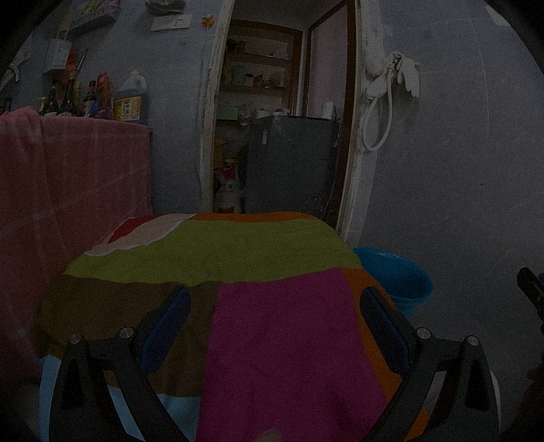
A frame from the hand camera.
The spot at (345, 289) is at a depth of 9.9 in.
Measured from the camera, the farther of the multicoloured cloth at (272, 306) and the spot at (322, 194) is the spot at (322, 194).
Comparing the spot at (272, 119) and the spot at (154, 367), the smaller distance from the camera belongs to the spot at (154, 367).
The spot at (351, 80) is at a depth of 33.5 in.
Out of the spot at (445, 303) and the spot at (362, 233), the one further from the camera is the spot at (362, 233).
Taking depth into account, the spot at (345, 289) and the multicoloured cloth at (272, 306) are 3.9 in apart.
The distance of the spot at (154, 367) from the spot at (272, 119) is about 49.9 in.
